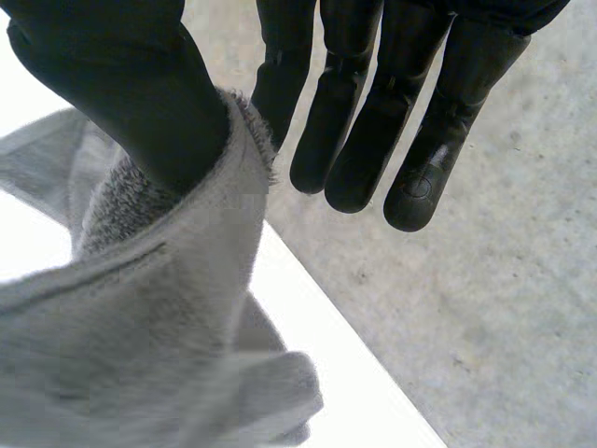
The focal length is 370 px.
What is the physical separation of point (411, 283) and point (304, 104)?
1.237ft

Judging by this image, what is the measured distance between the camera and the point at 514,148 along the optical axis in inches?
21.50

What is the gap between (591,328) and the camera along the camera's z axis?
20.11 inches

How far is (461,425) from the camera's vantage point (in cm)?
58.6

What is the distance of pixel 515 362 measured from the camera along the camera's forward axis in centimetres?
55.2

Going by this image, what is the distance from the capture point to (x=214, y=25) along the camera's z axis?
2.550 feet

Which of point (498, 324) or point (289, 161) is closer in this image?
point (498, 324)

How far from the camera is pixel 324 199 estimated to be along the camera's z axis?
2.227ft

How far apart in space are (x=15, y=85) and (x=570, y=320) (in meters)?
0.830

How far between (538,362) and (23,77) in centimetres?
84.2

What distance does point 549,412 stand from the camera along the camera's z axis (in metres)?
0.534

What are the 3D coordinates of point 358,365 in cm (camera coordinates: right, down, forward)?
(10.2, 23.2, 59.0)

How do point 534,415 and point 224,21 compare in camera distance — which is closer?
point 534,415

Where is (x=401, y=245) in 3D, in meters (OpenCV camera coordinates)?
(0.179, 0.042, 0.620)

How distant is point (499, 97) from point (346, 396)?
0.499 meters

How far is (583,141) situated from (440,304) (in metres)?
0.311

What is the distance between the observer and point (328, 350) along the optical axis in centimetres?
56.5

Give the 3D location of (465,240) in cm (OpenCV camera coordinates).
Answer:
(26.9, 3.0, 57.8)

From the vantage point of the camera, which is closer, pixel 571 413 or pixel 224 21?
pixel 571 413

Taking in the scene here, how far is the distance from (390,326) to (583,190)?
35.0cm

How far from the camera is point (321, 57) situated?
0.672 m
